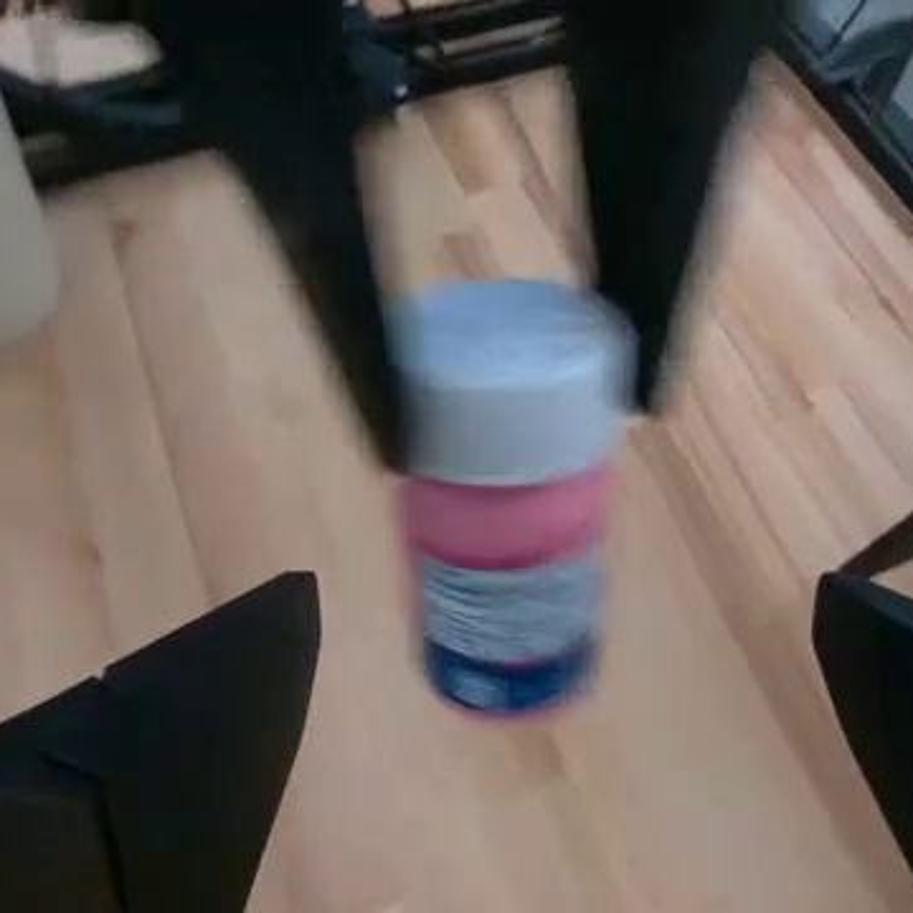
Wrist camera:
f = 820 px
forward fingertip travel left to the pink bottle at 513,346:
0.024 m
